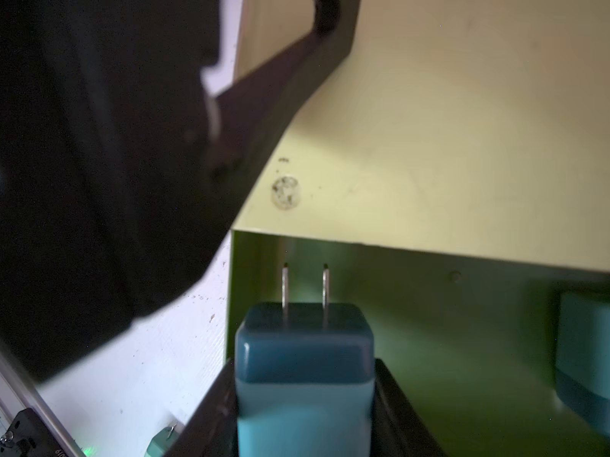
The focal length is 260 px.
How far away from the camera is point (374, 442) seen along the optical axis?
0.235 ft

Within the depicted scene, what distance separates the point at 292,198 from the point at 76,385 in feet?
1.481

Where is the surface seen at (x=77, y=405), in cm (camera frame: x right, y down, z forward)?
(-29.8, 21.6, 34.4)

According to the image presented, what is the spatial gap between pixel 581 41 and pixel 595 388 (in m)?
0.115

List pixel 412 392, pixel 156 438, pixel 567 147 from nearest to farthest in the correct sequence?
1. pixel 567 147
2. pixel 412 392
3. pixel 156 438

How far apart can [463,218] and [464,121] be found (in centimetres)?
2.6

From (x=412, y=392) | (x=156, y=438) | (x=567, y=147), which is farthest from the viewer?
(x=156, y=438)

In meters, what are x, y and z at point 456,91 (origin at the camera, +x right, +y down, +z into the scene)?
(0.044, -0.037, 0.073)

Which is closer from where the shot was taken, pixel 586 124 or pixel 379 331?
pixel 586 124

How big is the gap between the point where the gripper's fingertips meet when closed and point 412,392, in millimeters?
70

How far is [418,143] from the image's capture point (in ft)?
0.243

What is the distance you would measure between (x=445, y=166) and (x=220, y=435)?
9.5 cm

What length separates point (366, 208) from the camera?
0.246 ft

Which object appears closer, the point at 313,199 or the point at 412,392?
the point at 313,199

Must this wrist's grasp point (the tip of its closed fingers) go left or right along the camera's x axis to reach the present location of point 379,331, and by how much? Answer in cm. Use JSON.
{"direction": "right", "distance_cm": 3.6}

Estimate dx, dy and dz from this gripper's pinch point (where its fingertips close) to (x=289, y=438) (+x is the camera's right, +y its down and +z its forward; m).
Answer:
(-0.007, 0.004, -0.024)

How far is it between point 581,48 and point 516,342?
0.378 ft

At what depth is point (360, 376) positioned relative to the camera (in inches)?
2.72

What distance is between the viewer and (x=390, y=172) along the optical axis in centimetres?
7.5

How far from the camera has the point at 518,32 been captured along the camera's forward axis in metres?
0.072

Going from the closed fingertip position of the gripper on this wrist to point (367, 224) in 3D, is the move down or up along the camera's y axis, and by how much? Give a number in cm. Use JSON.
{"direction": "up", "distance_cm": 5.2}

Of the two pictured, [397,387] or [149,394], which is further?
[149,394]

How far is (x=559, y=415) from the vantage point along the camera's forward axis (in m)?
0.120

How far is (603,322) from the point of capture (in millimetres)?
94

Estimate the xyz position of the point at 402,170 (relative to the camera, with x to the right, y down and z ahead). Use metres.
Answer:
(0.029, -0.016, 0.075)

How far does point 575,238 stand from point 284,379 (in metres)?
0.090

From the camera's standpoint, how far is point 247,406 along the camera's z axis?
0.071m
